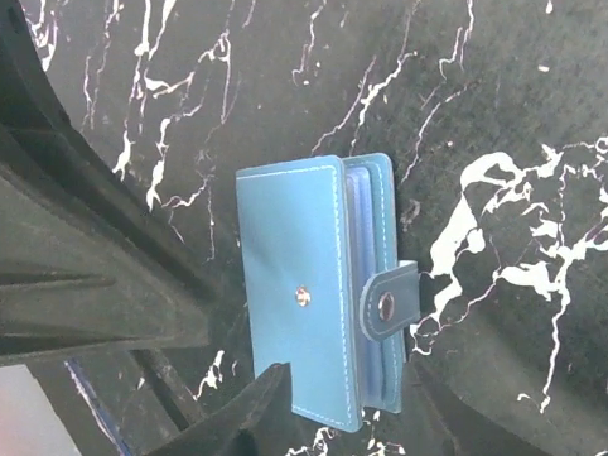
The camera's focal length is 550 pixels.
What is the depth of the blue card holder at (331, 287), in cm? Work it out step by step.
True size ≈ 10.4 cm
Opposite edges: (319, 158), (347, 430)
Apparent size = sqrt((347 - 319)^2 + (430 - 158)^2) = 273 px
Depth = focal length * true size / apparent size = 550 * 10.4 / 273 = 21.0 cm
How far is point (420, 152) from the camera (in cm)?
20.4
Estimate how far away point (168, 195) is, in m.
0.301
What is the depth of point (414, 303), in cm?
19.9
